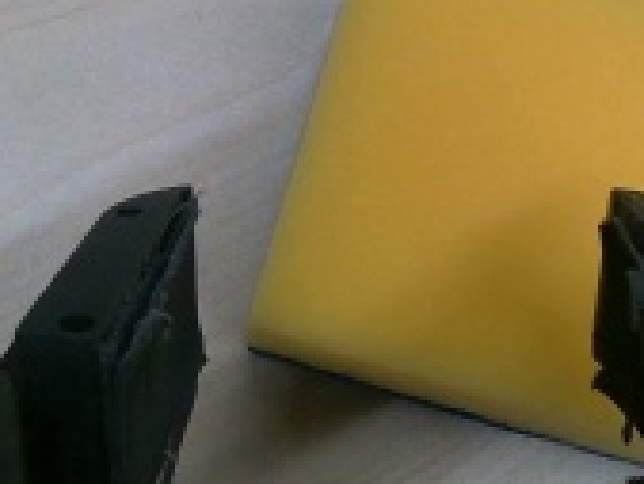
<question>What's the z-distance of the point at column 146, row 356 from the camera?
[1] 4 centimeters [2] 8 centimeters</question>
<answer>[2] 8 centimeters</answer>
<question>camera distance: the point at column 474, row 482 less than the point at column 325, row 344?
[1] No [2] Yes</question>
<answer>[1] No</answer>
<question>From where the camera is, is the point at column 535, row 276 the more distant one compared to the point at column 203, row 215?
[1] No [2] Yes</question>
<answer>[1] No</answer>
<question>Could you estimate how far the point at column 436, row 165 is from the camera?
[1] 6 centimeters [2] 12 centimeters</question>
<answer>[2] 12 centimeters</answer>
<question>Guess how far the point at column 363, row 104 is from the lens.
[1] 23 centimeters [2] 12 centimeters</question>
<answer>[2] 12 centimeters</answer>
